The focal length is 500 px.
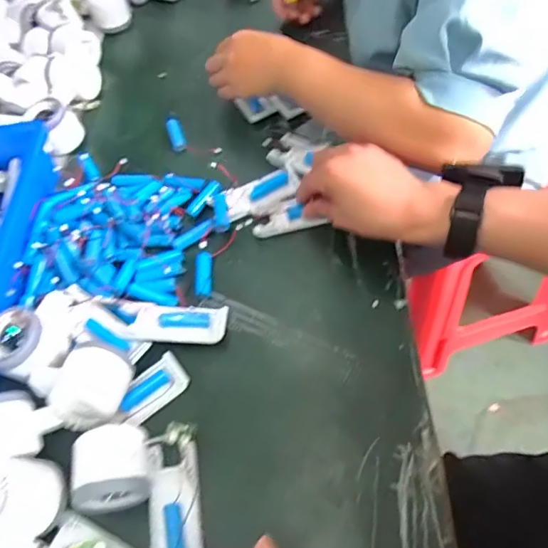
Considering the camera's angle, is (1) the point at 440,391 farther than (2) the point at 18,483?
Yes

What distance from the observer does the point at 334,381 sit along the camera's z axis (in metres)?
0.436

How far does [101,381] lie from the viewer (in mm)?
462

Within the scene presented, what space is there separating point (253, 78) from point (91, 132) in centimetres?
26.1

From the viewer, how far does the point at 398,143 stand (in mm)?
496

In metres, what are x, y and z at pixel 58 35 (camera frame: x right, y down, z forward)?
(-0.329, -0.364, 0.760)

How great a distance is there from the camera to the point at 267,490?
1.324 ft

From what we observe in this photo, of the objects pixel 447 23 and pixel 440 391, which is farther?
pixel 440 391

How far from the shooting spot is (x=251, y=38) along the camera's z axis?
1.897 ft

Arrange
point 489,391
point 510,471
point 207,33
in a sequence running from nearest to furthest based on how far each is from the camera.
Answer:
point 510,471 → point 207,33 → point 489,391

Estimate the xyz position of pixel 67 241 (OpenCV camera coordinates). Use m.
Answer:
(-0.223, -0.035, 0.536)

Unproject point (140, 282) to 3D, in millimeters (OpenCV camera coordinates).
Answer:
(-139, 9, 518)

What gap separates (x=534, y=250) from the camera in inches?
16.14

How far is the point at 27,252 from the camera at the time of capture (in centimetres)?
54.4

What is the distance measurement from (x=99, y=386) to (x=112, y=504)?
10.4 cm

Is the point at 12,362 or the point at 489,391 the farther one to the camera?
the point at 489,391

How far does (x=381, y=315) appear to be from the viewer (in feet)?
1.551

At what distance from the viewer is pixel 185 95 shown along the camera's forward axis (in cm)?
72.1

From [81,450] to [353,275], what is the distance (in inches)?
11.55

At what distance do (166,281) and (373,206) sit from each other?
22.7 centimetres

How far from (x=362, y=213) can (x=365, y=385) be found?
15.2 centimetres

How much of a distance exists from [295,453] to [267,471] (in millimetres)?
27

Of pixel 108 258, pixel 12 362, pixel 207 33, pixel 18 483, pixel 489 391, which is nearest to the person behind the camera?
pixel 18 483
